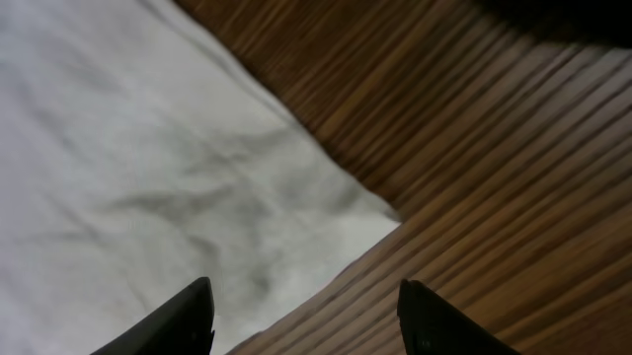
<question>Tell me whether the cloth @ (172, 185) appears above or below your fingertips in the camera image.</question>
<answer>Above</answer>
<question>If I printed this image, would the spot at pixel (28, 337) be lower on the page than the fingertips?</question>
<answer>Yes</answer>
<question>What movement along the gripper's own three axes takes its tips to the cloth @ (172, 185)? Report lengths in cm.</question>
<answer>Left by 5.6 cm; up by 1.5 cm; forward by 4.2 cm</answer>
